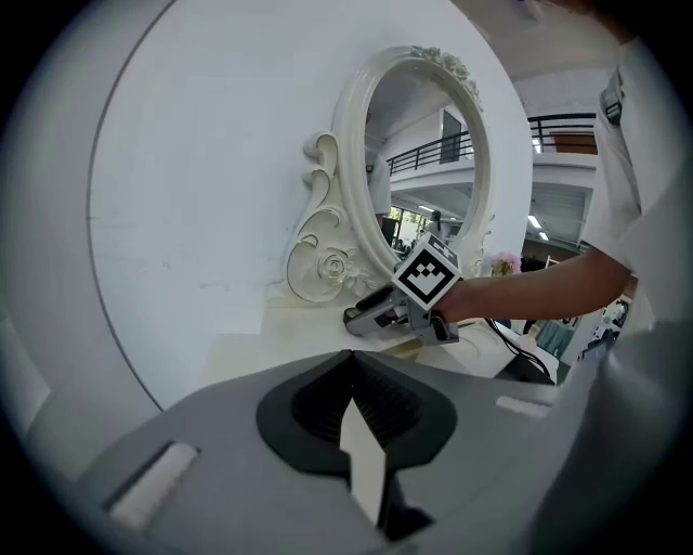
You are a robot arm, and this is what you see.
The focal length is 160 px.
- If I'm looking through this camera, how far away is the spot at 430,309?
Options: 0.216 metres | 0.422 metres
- 0.216 metres
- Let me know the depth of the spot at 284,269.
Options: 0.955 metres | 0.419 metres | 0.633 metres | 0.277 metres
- 0.277 metres
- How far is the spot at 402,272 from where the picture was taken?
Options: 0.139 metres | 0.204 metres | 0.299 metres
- 0.204 metres
